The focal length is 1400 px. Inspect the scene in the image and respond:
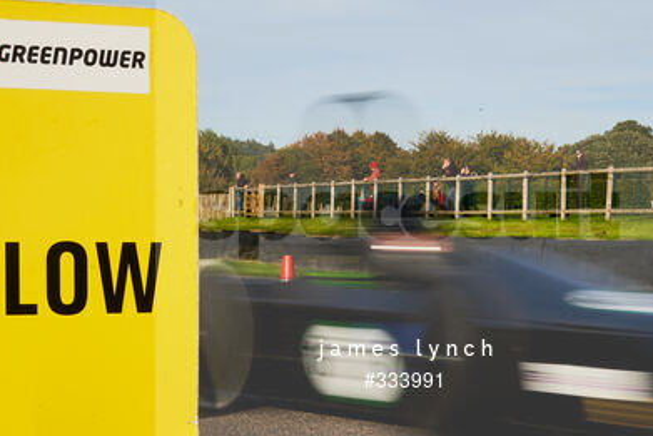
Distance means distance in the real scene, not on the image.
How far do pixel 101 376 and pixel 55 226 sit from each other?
489 millimetres

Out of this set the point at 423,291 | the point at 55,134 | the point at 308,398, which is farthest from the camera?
the point at 308,398

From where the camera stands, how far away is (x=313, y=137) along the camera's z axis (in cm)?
637

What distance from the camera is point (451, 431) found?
25.8 feet

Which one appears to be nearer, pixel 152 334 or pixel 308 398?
pixel 152 334

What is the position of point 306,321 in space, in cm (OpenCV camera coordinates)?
(-11, 59, 803)

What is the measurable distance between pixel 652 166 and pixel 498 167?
868 mm

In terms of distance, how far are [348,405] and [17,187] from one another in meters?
4.75

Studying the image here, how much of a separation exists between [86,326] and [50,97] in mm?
716

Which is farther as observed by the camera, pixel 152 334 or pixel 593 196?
pixel 593 196

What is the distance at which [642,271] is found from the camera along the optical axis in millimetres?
7718

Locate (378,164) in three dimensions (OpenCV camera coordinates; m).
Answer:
(0.24, -0.25, 6.47)

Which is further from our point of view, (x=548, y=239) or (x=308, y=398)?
(x=308, y=398)

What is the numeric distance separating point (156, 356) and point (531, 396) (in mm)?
3506

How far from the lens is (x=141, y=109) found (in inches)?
175

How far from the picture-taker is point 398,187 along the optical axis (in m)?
6.76

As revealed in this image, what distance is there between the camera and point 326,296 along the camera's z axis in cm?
769

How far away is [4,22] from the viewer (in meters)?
4.32

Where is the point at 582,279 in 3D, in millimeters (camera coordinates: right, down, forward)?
(1381, 334, 7501)

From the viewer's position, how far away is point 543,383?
291 inches

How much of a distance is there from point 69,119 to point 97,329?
2.16 feet

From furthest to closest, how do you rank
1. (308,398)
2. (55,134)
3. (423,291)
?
(308,398) > (423,291) > (55,134)

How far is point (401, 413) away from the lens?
860cm
